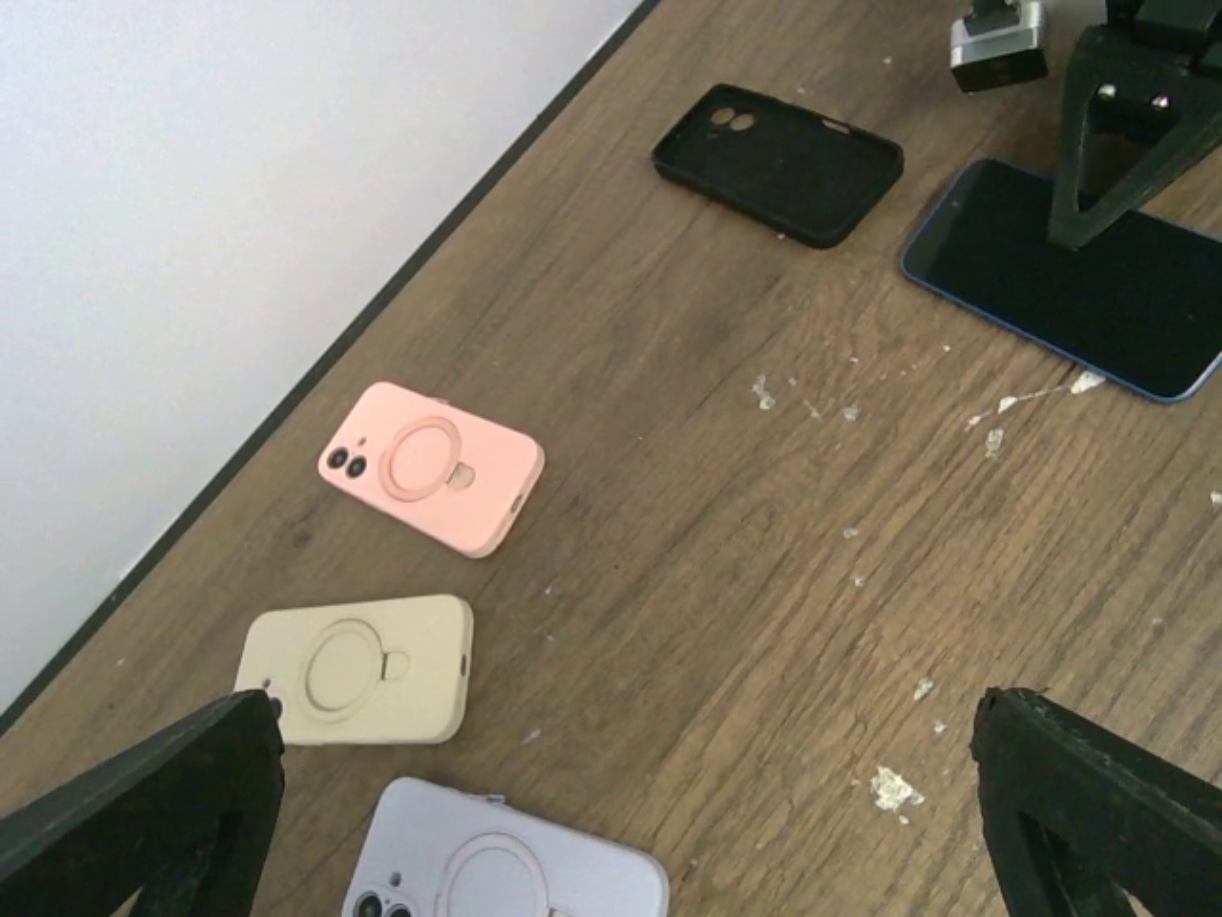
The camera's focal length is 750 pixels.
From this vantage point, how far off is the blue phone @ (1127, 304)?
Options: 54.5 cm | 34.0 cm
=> 34.0 cm
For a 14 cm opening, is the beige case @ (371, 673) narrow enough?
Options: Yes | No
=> Yes
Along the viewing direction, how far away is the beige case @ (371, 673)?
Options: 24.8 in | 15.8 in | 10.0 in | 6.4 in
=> 15.8 in
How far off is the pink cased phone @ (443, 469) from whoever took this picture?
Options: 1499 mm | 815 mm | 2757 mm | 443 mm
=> 443 mm
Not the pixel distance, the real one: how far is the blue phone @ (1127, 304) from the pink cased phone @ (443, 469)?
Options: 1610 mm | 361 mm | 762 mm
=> 361 mm
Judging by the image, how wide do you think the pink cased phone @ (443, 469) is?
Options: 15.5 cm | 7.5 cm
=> 7.5 cm
